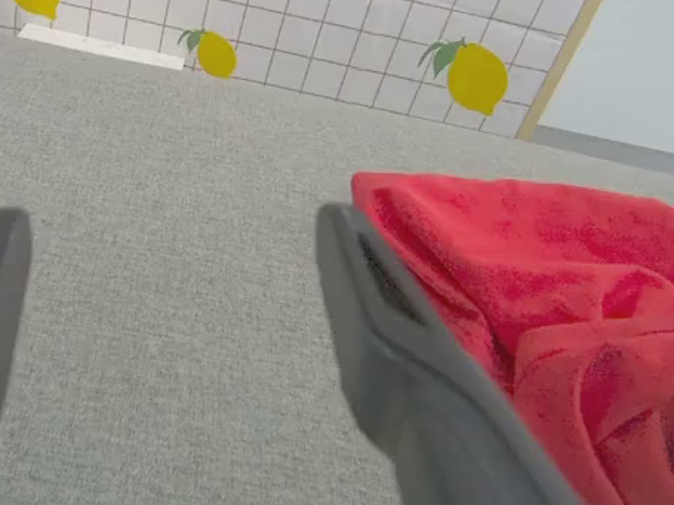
The distance of the surface at x=313, y=36 from the surface at x=51, y=292 is about 74.6 centimetres.
Between the surface at x=58, y=368 and the surface at x=313, y=36, the object deeper in the scene is the surface at x=313, y=36.
Between the surface at x=294, y=253 and the surface at x=575, y=351, the one that comes first in depth is the surface at x=575, y=351.
By my estimate, the surface at x=200, y=110 is 38.3 centimetres from the camera.
